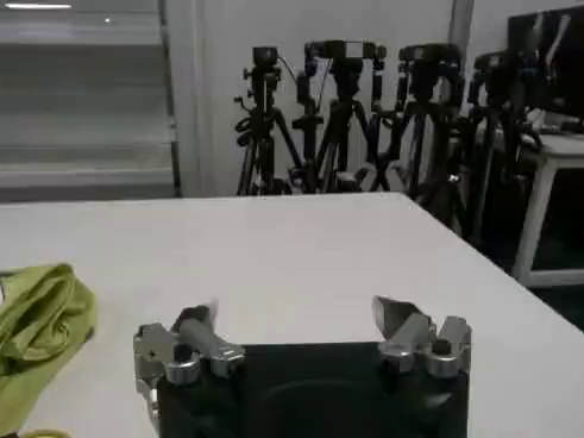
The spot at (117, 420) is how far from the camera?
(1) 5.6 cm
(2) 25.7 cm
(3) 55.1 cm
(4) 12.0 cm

2

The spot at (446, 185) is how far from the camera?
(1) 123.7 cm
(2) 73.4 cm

1

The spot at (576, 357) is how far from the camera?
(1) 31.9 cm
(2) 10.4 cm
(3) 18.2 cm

1

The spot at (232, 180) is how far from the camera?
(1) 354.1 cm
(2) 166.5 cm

2

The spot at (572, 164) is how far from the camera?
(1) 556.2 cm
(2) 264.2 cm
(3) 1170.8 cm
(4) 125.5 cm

4

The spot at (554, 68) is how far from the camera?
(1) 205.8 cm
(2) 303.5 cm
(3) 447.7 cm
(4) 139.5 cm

4

